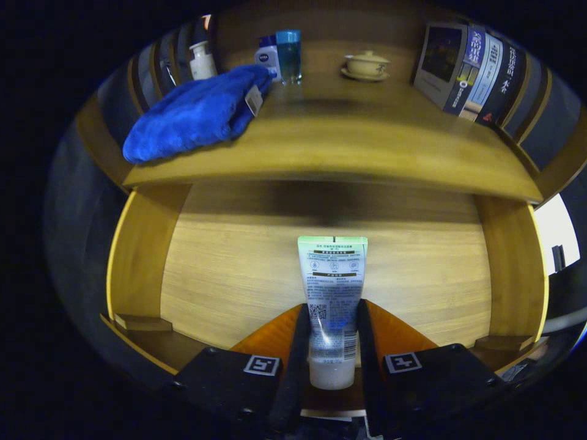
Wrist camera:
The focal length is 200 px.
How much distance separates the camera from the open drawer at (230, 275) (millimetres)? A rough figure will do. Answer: Depth: 239 millimetres.
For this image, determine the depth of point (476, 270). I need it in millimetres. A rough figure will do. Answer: The depth is 182 millimetres.
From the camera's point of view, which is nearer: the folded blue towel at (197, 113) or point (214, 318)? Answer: It looks like the folded blue towel at (197, 113) is nearer.
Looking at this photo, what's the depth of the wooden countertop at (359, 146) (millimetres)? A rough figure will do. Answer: It's roughly 168 millimetres from the lens.
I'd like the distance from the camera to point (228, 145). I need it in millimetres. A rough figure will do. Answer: Depth: 193 millimetres.
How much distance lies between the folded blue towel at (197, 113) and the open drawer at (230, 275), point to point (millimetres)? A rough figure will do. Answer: Roughly 217 millimetres.
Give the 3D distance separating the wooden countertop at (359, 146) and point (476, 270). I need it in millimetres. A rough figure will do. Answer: Close to 249 millimetres.
